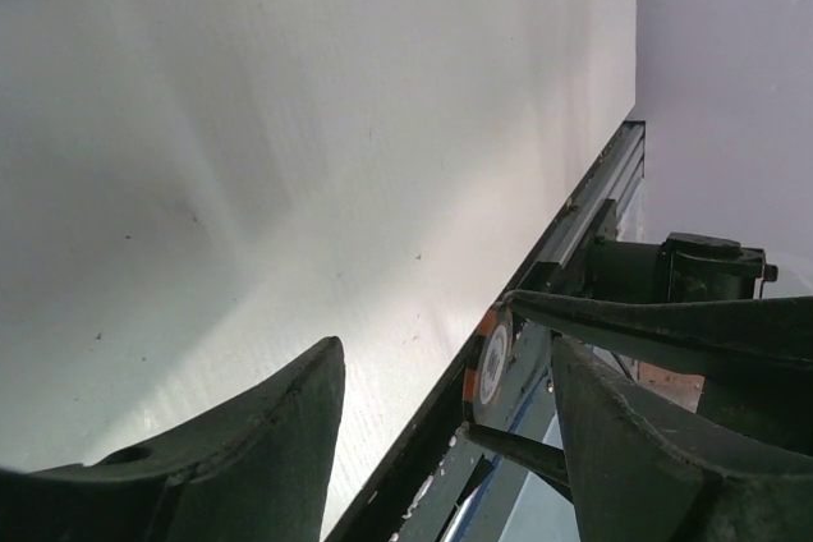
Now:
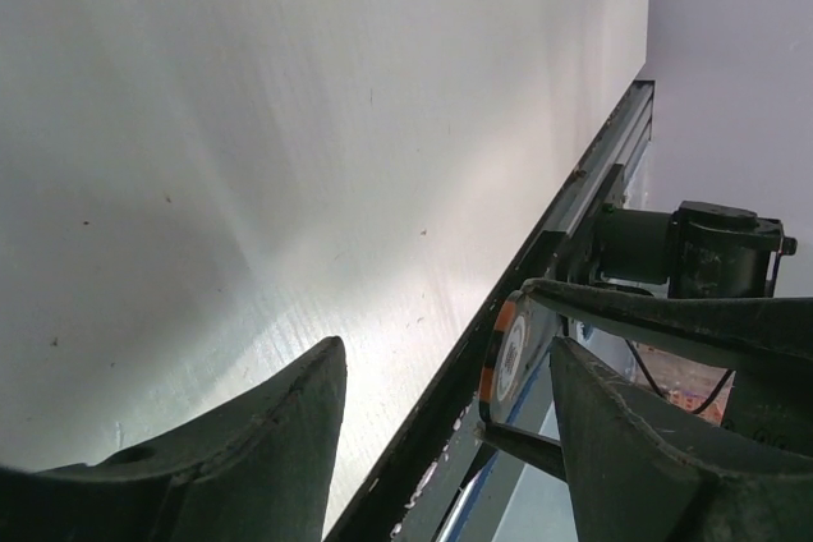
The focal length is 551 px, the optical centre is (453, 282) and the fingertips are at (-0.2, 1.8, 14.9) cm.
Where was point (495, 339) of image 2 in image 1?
[477, 343]
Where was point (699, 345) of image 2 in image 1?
[663, 347]
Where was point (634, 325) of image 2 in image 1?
[603, 329]
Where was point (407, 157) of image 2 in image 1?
[402, 188]
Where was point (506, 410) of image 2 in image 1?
[498, 420]
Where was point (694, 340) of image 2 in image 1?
[658, 341]
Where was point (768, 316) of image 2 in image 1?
[719, 316]
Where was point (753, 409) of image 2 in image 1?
[719, 413]
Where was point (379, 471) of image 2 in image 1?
[376, 484]
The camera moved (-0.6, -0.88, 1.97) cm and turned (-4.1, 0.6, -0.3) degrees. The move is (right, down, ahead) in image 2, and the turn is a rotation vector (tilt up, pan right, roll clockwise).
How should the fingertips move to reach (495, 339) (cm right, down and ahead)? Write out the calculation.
In image 1: (477, 343)
Lens distortion: small
Without the rotation = (477, 343) rotated by (4.1, -0.6, 0.3) degrees = (471, 303)
Parallax in y = 303 − 339 = -36 px
Pixels from centre = 303 − 282 = 21 px
Depth = (focal length × move down − pixels from centre × move ahead) / parallax = (551 × (-0.88) − 21 × 1.97) / (-36) = (-484.88 − 41.37) / (-36) = -526.25 / (-36) = 14.6 cm
Right of the camera = (x − centre x) × depth / focal length = (495 − 453) × 14.6 / 551 = 1.1 cm
Down from the camera = (y − centre y) × depth / focal length = (339 − 282) × 14.6 / 551 = 1.5 cm
From the fingertips = (right, down, depth) − fingertips = (1.1, 1.5, 14.6) − (-0.2, 1.8, 14.9) = (1.3, -0.3, -0.3) cm
Is that point where the fingertips would close? yes
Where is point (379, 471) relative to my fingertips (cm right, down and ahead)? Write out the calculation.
In image 1: (376, 484)
Lens distortion: small
Without the rotation = (376, 484) rotated by (4.1, -0.6, 0.3) degrees = (371, 440)
Parallax in y = 440 − 471 = -31 px
Pixels from centre = 440 − 282 = 158 px
Depth = (focal length × move down − pixels from centre × move ahead) / parallax = (551 × (-0.88) − 158 × 1.97) / (-31) = (-484.88 − 311.26) / (-31) = -796.14 / (-31) = 25.7 cm
Right of the camera = (x − centre x) × depth / focal length = (379 − 453) × 25.7 / 551 = -3.5 cm
Down from the camera = (y − centre y) × depth / focal length = (471 − 282) × 25.7 / 551 = 8.8 cm
From the fingertips = (right, down, depth) − fingertips = (-3.5, 8.8, 25.7) − (-0.2, 1.8, 14.9) = (-3.3, 7.0, 10.8) cm
Is that point where the fingertips would close? no
